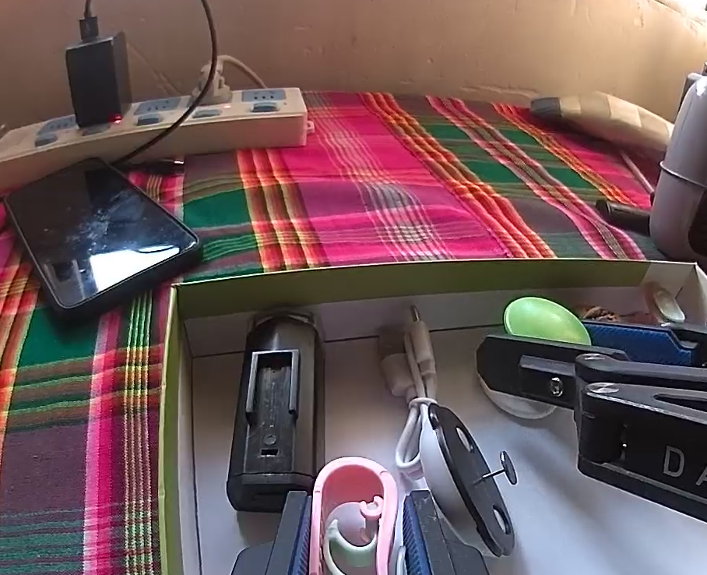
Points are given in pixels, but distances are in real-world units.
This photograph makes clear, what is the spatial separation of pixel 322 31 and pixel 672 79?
487mm

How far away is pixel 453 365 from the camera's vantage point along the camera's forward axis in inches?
6.99

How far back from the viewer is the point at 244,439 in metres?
0.12

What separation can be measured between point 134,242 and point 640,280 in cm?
24.1

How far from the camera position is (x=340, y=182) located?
0.29 meters

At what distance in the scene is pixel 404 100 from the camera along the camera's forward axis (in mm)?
450

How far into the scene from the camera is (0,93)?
36.4cm

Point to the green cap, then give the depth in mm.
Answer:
(544, 319), 157 mm

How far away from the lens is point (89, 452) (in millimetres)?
137

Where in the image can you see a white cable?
(416, 365)

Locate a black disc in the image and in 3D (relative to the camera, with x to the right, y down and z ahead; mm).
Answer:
[471,481], at (32, 51, 119)

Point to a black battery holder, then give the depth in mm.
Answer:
(272, 412), 131 mm

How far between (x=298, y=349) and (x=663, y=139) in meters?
0.45

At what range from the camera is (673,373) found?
0.09m

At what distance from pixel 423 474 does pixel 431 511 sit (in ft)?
0.10

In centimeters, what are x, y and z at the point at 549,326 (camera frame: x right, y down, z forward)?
(6.7, 1.1, 15.5)

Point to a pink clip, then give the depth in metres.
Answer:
(353, 470), 0.114 metres

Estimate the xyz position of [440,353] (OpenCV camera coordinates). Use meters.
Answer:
(0.033, 0.025, 0.182)

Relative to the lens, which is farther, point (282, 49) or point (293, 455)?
point (282, 49)

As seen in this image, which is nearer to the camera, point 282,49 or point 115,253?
point 115,253

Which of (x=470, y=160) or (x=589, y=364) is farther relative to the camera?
(x=470, y=160)

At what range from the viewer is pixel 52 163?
289 millimetres
